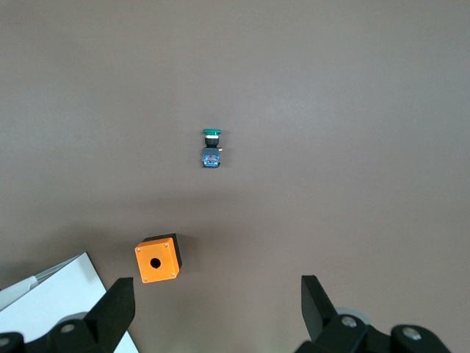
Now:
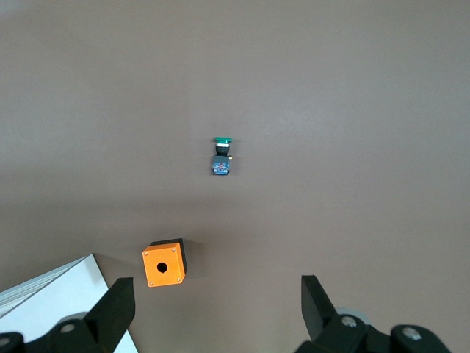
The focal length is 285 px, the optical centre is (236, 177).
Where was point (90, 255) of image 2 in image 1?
[84, 254]
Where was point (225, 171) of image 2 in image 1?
[215, 163]
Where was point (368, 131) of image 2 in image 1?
[360, 116]
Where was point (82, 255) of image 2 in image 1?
[75, 254]
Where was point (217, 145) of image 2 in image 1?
[206, 137]
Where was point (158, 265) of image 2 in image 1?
[152, 260]
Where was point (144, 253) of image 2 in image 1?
[136, 249]
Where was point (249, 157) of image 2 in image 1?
[239, 148]
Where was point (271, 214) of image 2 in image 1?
[264, 205]
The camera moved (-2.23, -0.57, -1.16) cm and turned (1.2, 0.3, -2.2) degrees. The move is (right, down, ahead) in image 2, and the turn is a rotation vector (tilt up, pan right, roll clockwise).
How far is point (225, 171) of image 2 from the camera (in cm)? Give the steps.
In image 1: (215, 163)
Lens distortion: small
With the camera's turn undone = (215, 163) rotated by (-1.2, -0.3, 2.2) degrees = (214, 168)
Disparity in x = 214 - 225 = -11 px
Pixels from centre = 214 - 236 = -22 px
Depth = (focal length · move right - pixels from centre · move ahead) / disparity = (285 · (-2.23) - (-22) · (-1.16)) / (-11) = (-635.55 - 25.52) / (-11) = -661.07 / (-11) = 60.1 cm
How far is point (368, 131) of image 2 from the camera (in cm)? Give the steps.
In image 1: (360, 116)
Lens distortion: small
With the camera's turn undone = (360, 116) rotated by (-1.2, -0.3, 2.2) degrees = (360, 127)
Disparity in x = 360 - 368 = -8 px, too small to triangulate
Estimated depth ≈ 60.9 cm
